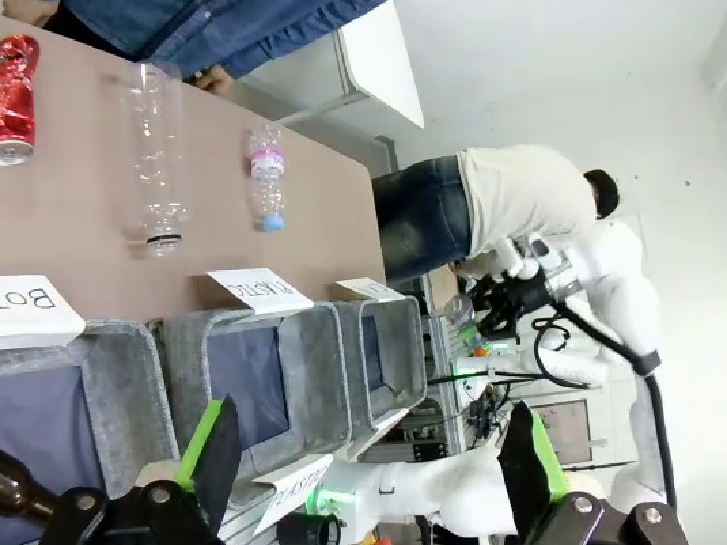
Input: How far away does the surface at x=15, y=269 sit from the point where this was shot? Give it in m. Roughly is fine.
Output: 0.4 m.
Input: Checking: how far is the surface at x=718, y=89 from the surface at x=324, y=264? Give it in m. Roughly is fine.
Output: 2.6 m.
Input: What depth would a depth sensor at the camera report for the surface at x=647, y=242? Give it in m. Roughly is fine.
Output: 2.5 m.
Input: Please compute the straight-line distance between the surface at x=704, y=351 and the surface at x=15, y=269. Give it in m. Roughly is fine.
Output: 2.9 m.
